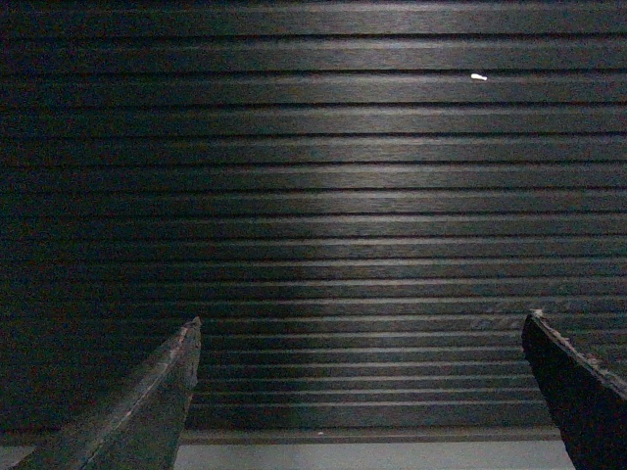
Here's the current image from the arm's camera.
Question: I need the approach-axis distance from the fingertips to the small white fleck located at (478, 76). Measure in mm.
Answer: 219 millimeters

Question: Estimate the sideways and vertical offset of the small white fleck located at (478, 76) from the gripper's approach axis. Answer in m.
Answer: right 0.096 meters / up 0.033 meters

